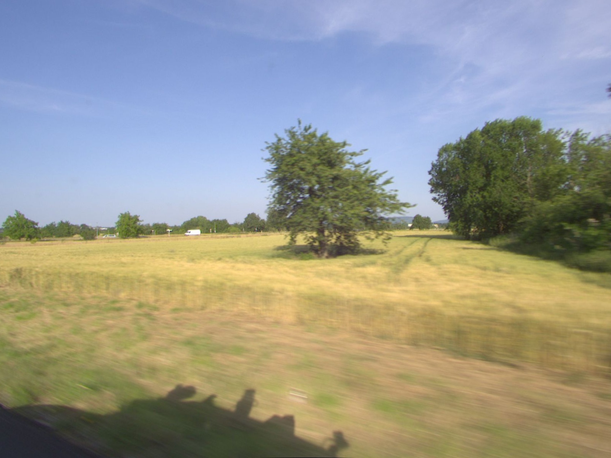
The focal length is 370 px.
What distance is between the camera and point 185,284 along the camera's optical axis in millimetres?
8855

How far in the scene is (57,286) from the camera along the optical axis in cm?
1187

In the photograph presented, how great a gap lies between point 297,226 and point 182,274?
45.0 feet

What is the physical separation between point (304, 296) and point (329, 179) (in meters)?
19.8

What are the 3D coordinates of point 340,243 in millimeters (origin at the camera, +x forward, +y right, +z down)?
(26934, 2551, 1021)

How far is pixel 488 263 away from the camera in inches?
584

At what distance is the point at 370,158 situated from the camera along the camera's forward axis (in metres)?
27.3

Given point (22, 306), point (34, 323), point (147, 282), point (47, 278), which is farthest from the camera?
point (47, 278)

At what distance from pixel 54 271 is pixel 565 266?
1848cm

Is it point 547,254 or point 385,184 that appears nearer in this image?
point 547,254

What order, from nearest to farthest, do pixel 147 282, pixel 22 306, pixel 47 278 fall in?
pixel 22 306, pixel 147 282, pixel 47 278

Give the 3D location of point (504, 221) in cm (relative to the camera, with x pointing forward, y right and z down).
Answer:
(5341, 2836, -108)

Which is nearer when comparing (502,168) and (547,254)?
(547,254)

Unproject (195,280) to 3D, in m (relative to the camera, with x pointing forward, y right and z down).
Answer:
(8.94, -2.62, 1.18)

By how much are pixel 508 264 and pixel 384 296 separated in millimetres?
10612

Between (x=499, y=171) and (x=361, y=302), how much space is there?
44.7 m

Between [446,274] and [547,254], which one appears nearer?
[446,274]

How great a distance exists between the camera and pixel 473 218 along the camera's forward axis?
1873 inches

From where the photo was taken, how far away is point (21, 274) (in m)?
13.5

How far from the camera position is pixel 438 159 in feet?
166

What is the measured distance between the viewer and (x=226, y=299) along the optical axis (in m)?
8.18

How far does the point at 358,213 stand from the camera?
72.2 ft

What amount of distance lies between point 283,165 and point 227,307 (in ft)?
56.0
